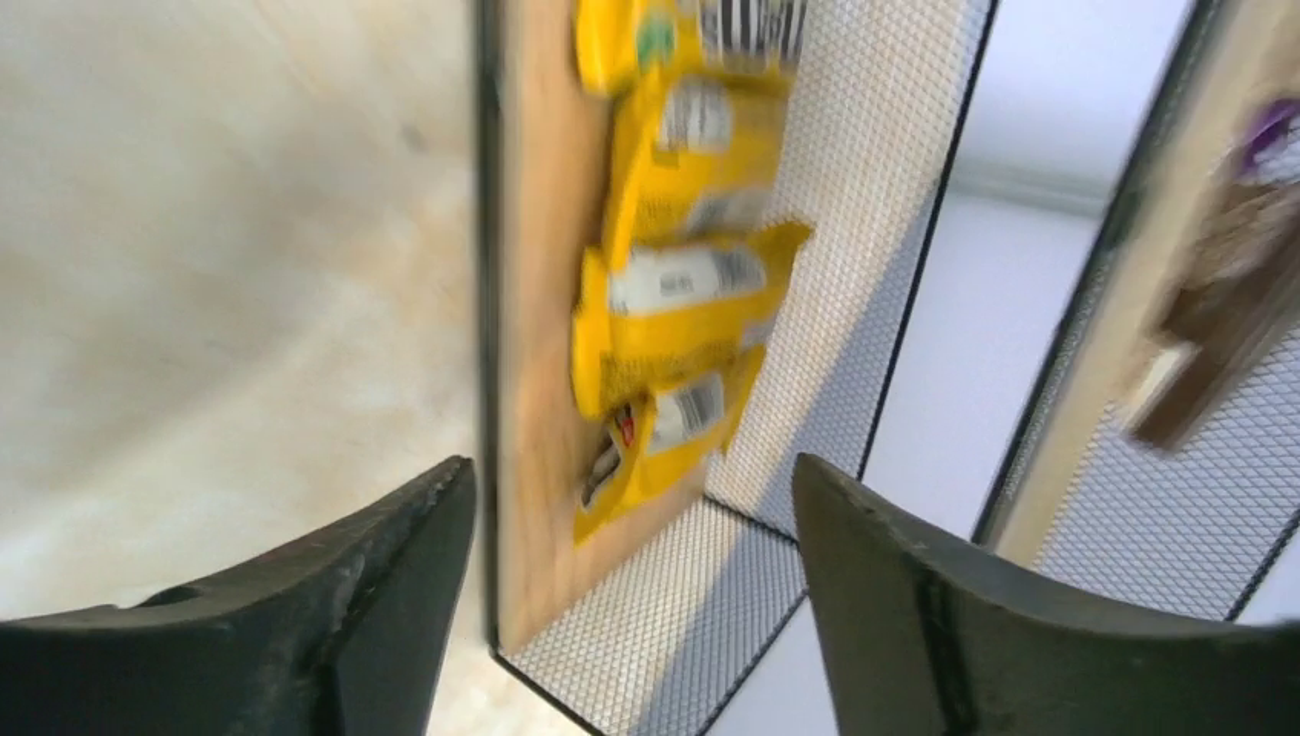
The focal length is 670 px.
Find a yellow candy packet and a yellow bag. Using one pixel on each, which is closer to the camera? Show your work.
Yellow candy packet: pixel (696, 126), depth ≈ 20.9 cm
Yellow bag: pixel (670, 315), depth ≈ 24.3 cm
Depths: 20.9 < 24.3
Closer: yellow candy packet
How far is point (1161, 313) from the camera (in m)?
0.142
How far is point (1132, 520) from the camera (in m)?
0.512
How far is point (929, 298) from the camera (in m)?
0.664
